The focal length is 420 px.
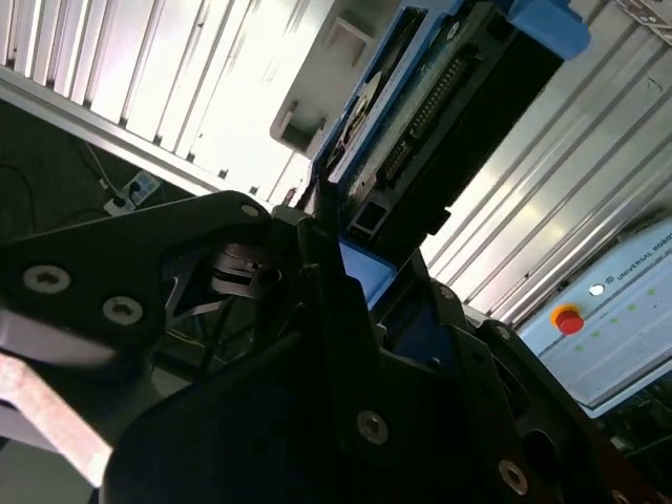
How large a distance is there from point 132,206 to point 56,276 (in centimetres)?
150.3

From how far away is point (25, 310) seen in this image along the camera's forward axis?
0.060 metres

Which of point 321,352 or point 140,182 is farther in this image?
point 140,182

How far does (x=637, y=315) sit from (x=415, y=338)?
21.90 inches

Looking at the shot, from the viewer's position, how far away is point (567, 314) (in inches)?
20.11

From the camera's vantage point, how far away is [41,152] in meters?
1.356

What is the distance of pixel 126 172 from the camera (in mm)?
1374

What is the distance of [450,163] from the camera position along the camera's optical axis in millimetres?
111

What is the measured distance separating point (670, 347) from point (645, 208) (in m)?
0.214

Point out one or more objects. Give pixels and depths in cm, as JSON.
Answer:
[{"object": "disk", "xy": [441, 105], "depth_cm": 10.8}]

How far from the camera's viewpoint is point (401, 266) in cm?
12.8

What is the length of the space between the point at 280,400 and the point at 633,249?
53.3 centimetres

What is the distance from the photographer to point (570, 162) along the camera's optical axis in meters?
0.460

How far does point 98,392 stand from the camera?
6.4 centimetres

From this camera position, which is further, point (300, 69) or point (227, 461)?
point (300, 69)

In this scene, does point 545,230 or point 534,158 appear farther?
point 545,230

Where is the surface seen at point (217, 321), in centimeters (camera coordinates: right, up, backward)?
(-40.1, -24.8, -144.0)

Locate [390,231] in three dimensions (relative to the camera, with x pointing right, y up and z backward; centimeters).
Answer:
(1.6, 0.5, -12.3)
